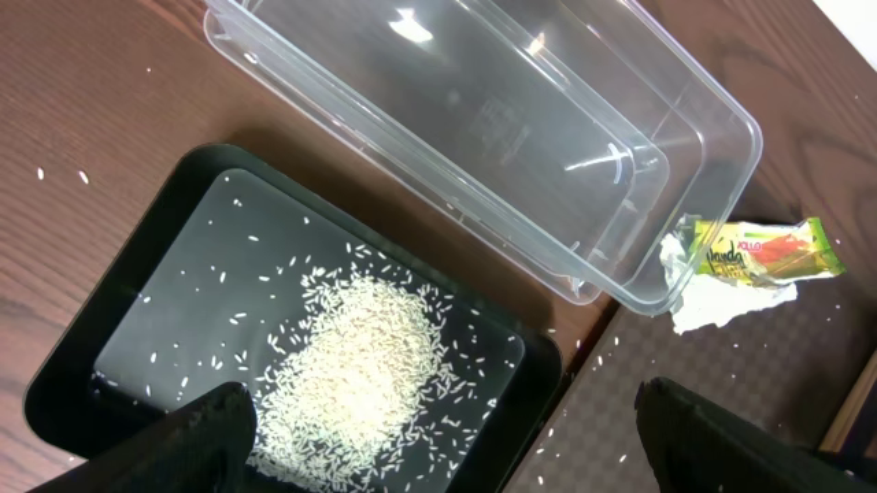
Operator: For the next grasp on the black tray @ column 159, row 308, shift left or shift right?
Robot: left
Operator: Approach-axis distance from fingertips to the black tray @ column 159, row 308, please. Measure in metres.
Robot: 0.158 metres
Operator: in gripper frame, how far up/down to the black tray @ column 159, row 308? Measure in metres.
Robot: down by 0.083 metres
